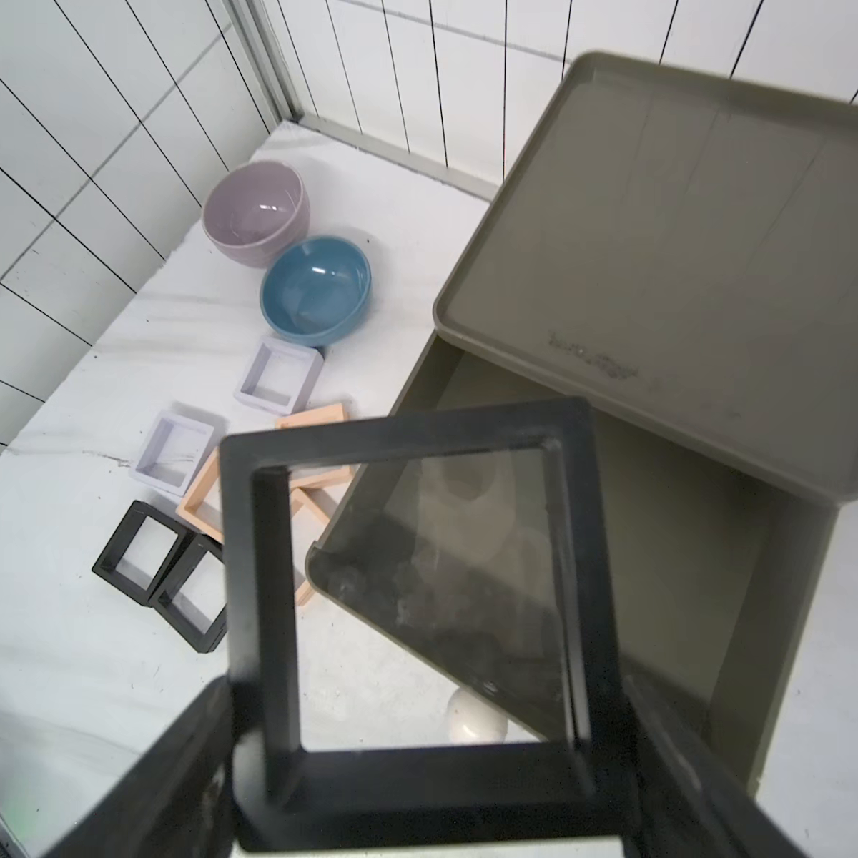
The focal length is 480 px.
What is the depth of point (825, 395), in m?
0.200
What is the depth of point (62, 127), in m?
0.468
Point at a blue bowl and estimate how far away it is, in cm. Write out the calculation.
Location: (317, 284)
Edge pixels: (279, 335), (357, 247)
Size in pixels = sqrt((357 - 279)**2 + (335 - 247)**2) = 118 px
Real size ~ 11.8 cm
Depth = focal length * real size / size in pixels = 480 * 11.8 / 118 = 48.0 cm
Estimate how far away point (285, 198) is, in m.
0.552
